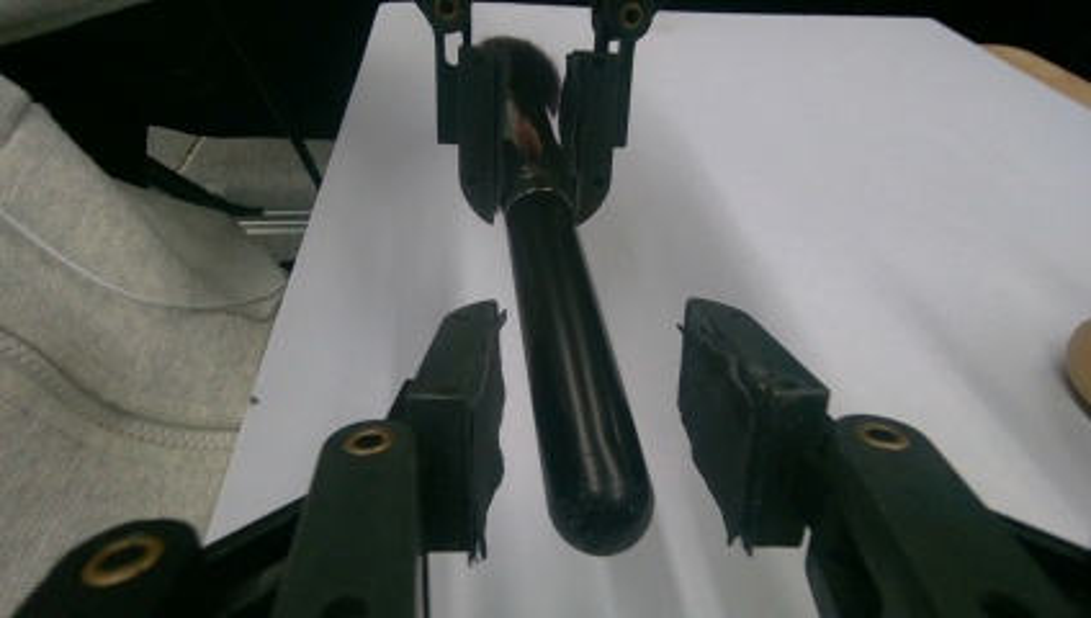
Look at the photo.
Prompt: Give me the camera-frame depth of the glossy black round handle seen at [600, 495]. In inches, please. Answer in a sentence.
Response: Seen from the camera, the glossy black round handle seen at [600, 495] lies at a depth of 3.0 inches.

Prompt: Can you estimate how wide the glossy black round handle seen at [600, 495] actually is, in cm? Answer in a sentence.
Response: From the image, the width of the glossy black round handle seen at [600, 495] is estimated at 1.4 centimeters.

